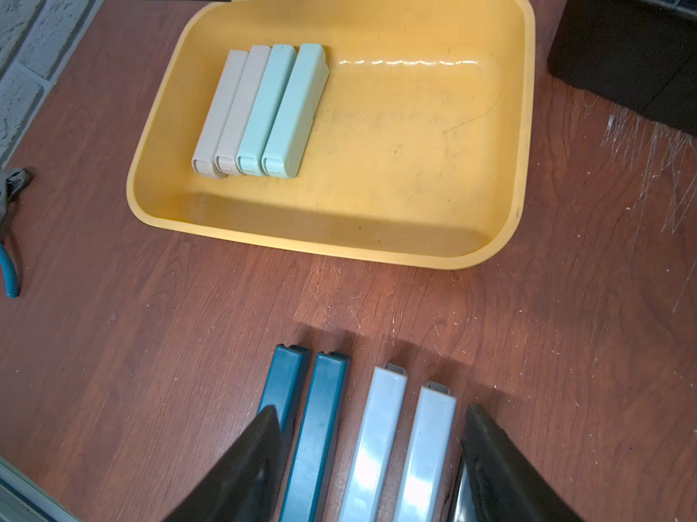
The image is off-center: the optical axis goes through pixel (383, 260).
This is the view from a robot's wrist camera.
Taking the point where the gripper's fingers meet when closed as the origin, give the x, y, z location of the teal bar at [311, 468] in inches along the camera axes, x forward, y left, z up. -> (5.2, 2.0, -4.0)
